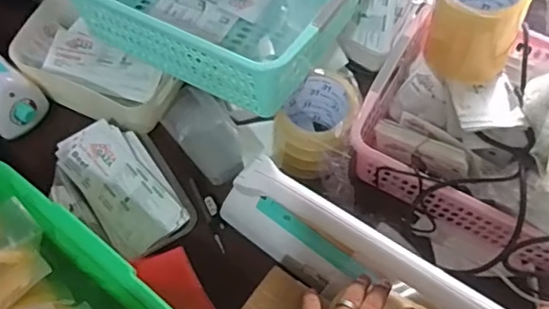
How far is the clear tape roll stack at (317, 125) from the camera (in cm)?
66.2
